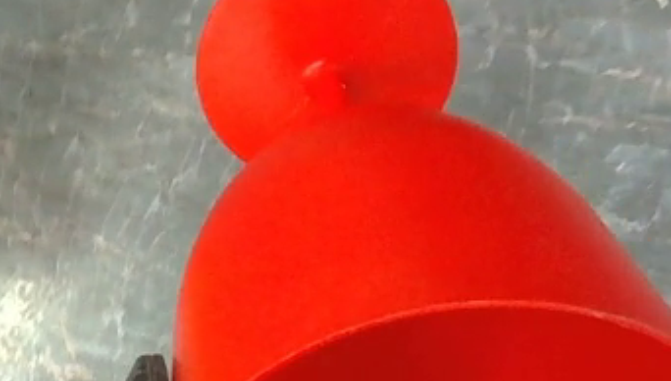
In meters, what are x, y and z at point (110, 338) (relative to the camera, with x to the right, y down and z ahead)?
(-0.102, 0.067, 0.370)

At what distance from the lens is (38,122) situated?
15.08 inches

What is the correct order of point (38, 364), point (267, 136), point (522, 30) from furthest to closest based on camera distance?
point (522, 30) > point (38, 364) > point (267, 136)

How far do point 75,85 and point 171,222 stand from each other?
0.08 meters

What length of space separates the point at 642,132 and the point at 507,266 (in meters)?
0.31

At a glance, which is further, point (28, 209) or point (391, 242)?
point (28, 209)

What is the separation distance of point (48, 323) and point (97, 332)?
24 millimetres

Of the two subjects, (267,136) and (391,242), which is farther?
(267,136)

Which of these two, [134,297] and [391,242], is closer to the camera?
[391,242]

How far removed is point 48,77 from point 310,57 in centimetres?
19.0

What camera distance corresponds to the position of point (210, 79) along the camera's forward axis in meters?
0.24

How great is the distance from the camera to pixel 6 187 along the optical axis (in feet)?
1.24

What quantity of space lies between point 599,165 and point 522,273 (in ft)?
0.98

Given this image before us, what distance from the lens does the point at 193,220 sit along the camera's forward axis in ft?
1.24

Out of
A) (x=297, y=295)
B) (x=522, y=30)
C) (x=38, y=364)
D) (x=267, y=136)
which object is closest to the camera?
(x=297, y=295)

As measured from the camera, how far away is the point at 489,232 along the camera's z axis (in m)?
0.11

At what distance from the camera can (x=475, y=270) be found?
0.10m

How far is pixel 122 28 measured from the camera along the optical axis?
1.279 feet

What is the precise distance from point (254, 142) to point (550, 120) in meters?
0.18

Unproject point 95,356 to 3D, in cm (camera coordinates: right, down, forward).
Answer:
(-10.9, 7.5, 36.9)

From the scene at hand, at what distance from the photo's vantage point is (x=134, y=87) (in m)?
0.39

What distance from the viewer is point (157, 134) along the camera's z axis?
383mm

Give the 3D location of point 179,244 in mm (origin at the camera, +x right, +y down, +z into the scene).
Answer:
(-71, 24, 377)
